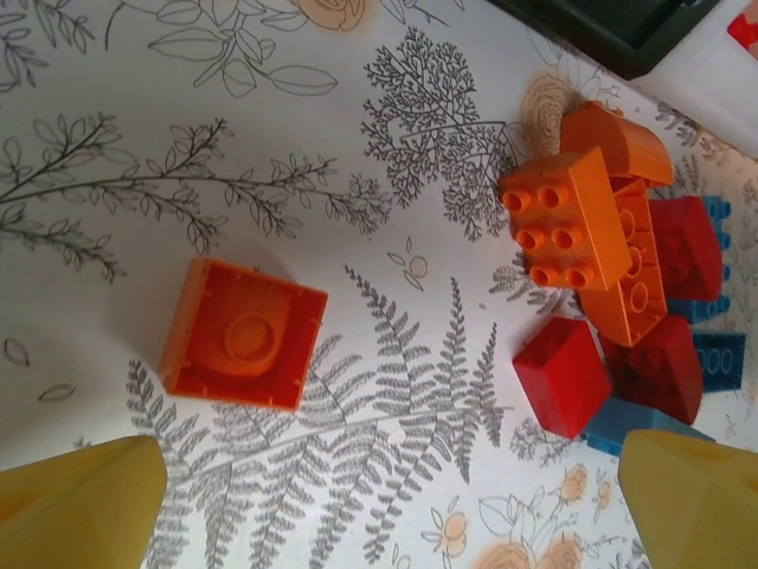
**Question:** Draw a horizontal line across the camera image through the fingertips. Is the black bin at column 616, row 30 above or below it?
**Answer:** The black bin at column 616, row 30 appears above the fingertips in the camera image.

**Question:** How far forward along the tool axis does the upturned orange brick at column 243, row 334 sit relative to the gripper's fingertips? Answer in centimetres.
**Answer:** Looks like 2.6cm.

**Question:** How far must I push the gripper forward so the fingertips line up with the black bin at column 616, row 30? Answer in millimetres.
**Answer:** 109mm along the approach axis.

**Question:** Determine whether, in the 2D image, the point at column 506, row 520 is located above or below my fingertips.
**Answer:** In the 2D image, the point at column 506, row 520 is below the fingertips.

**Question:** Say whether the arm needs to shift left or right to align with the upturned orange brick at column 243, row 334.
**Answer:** Left, I think.

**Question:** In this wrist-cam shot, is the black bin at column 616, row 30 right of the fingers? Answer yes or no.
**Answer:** yes

